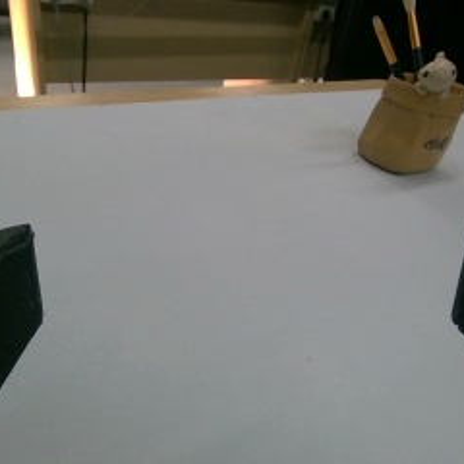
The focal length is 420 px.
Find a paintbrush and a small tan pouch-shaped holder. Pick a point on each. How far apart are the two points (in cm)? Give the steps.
Paintbrush: at (381, 31), depth ≈ 36.4 cm
Small tan pouch-shaped holder: at (406, 136), depth ≈ 37.4 cm
Offset across the image ≈ 9.3 cm
Depth offset = 37.4 - 36.4 = 1.0 cm
Straight-line distance = sqrt(offset across the image^2 + depth offset^2) = sqrt(9.3^2 + 1.0^2) = 9.4 cm
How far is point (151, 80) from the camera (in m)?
1.718
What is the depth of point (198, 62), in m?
1.773
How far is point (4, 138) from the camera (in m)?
0.355
